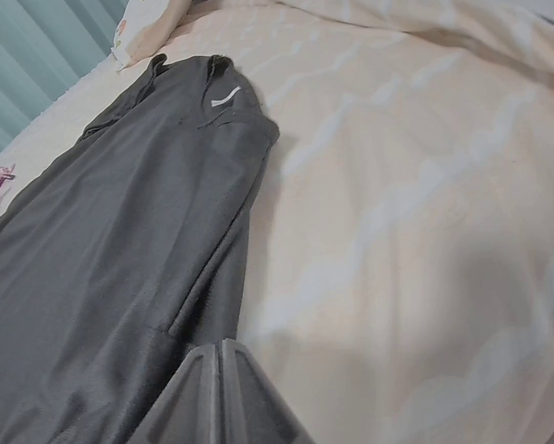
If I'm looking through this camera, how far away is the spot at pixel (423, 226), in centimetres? 11.6
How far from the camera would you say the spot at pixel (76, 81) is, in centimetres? 111.7
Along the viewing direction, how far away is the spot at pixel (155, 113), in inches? 10.7
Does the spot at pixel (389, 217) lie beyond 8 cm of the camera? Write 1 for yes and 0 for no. 1
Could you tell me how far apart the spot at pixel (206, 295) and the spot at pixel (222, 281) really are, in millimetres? 10
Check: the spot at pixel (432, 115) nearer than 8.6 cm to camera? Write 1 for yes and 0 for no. 0
